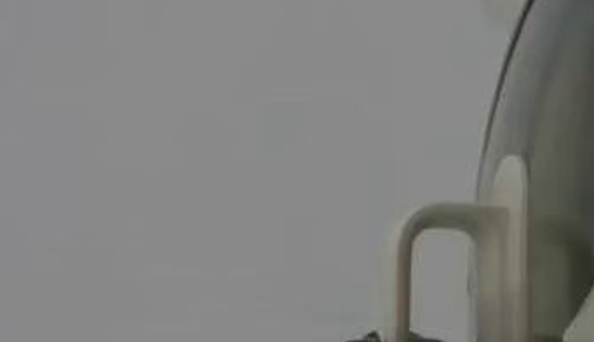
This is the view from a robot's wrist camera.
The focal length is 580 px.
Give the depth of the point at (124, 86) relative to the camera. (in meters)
About 0.572 meters.
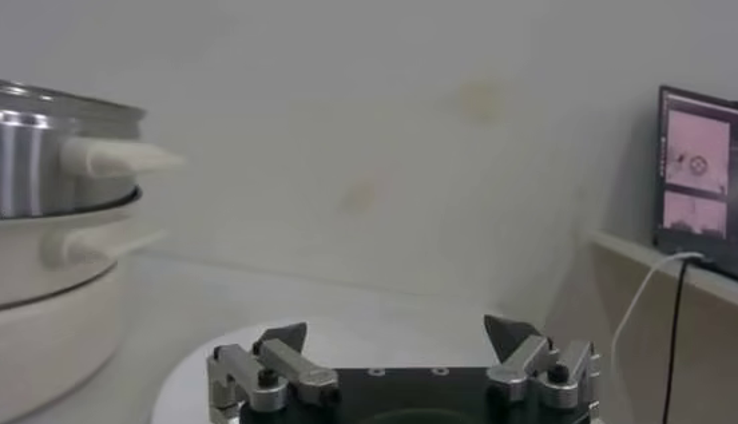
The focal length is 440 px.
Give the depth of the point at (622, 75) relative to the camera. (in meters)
About 0.759 meters.
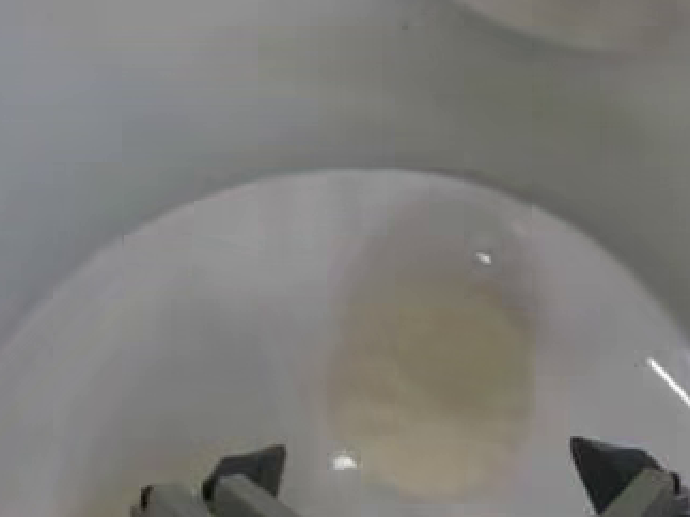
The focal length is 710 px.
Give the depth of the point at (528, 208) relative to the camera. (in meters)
About 0.263 meters.
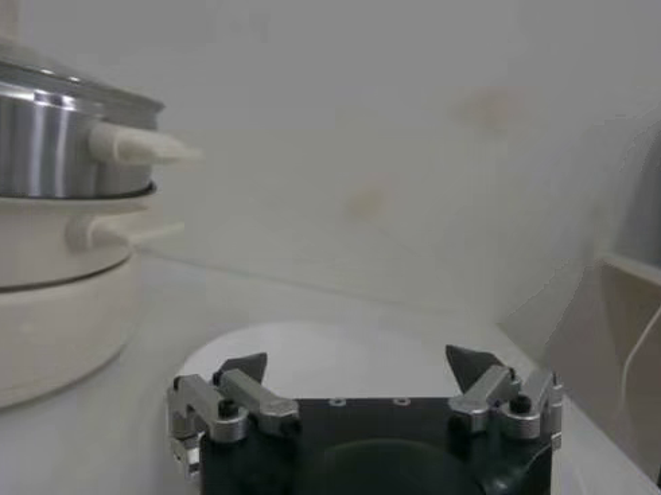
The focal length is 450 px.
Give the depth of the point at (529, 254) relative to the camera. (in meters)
About 0.750 meters.
